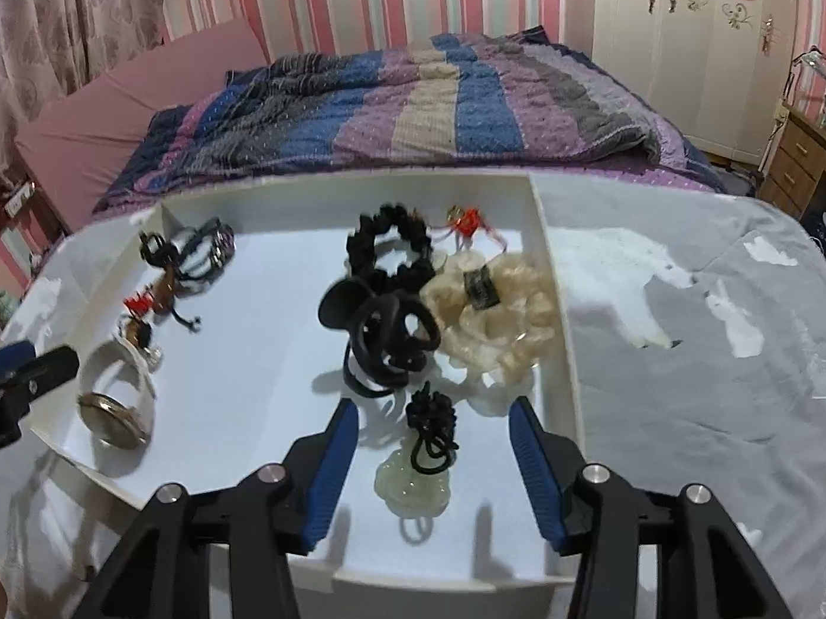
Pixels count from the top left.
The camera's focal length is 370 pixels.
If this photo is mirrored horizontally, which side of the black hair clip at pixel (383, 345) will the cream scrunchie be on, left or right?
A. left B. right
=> A. left
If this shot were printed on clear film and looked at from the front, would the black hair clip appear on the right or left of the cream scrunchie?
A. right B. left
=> B. left
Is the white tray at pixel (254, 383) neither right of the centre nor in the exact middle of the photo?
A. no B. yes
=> B. yes
